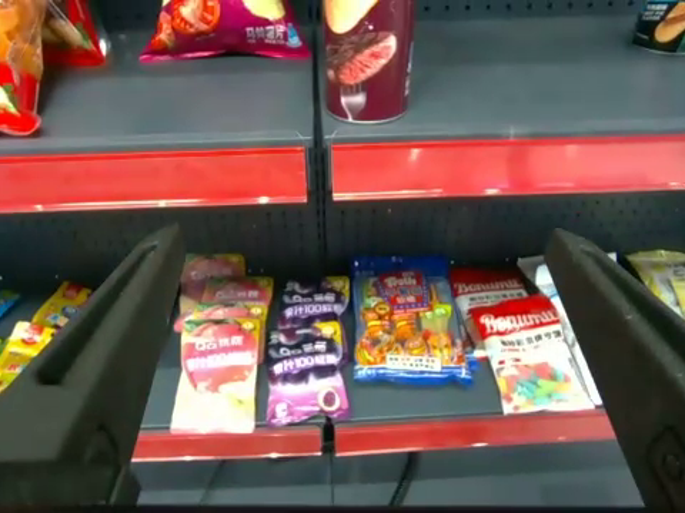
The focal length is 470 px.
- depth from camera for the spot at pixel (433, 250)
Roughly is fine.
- 800mm
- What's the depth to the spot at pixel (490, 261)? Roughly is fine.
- 832mm
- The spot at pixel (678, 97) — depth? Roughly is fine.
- 370mm
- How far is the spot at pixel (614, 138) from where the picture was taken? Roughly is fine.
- 329mm
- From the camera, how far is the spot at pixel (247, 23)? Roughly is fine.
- 437mm
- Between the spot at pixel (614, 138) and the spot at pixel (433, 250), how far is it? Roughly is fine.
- 478mm
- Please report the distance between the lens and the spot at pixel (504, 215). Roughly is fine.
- 762mm
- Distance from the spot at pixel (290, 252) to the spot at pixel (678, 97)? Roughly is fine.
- 556mm
